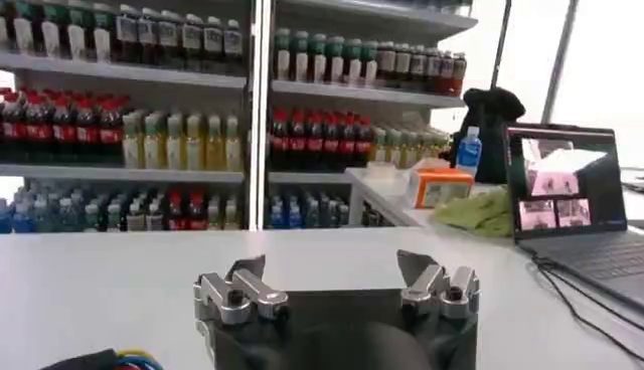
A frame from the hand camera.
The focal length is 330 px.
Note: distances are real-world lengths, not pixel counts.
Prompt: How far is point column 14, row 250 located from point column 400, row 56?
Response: 1.36m

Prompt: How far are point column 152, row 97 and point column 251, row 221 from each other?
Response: 0.76m

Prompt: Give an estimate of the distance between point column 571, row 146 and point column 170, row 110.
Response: 1.51m

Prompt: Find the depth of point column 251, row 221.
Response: 1.28m

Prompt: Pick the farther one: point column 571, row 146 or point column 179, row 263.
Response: point column 571, row 146

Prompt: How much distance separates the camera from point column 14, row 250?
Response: 0.47m

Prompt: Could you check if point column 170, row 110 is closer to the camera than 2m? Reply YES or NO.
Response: YES

